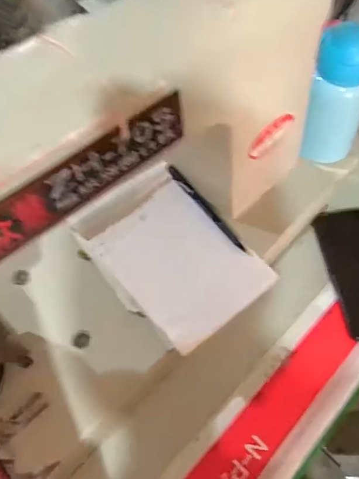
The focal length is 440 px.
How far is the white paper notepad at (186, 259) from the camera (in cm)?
47.0
